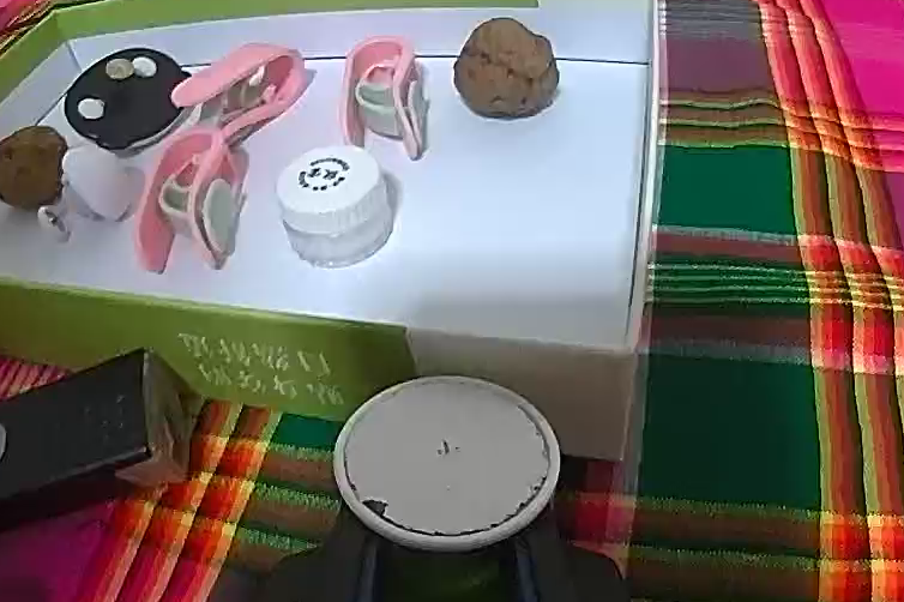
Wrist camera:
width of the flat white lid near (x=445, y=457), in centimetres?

Looks like 3.5 cm.

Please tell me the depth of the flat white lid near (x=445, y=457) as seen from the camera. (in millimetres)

I'd estimate 110 mm.

